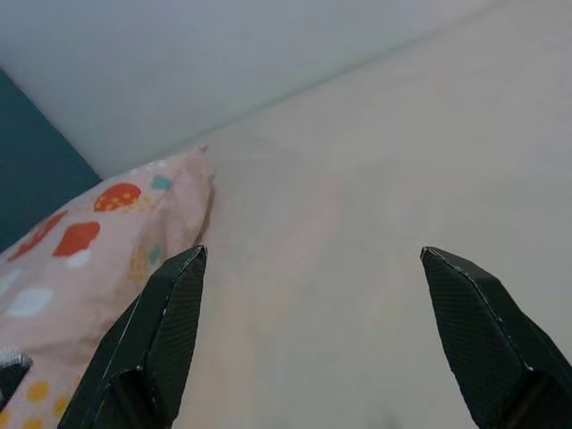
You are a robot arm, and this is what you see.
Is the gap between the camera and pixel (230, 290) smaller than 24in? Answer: yep
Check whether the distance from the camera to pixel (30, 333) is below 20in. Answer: yep
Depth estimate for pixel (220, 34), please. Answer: around 32.1in
